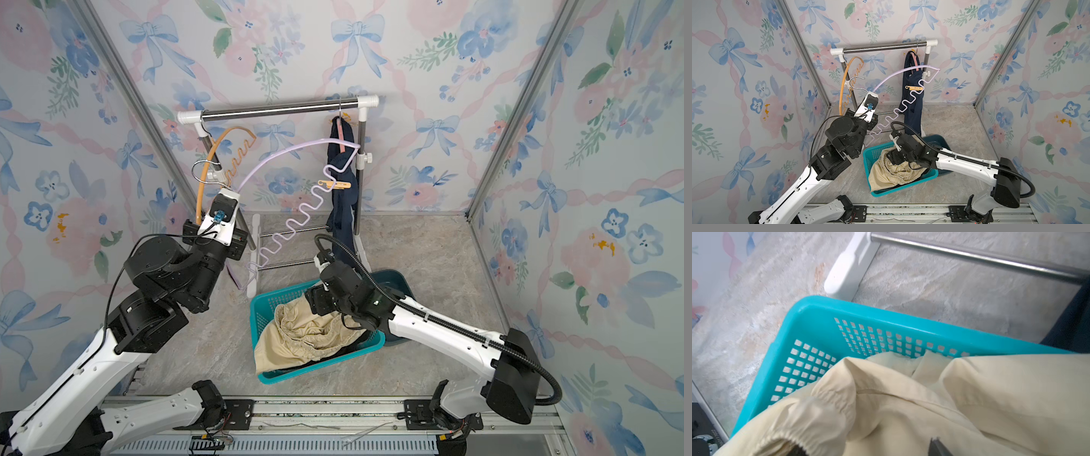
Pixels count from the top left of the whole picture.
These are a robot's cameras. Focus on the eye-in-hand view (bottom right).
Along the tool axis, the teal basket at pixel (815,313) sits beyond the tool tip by 14 cm.
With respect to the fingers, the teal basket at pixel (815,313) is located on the left.
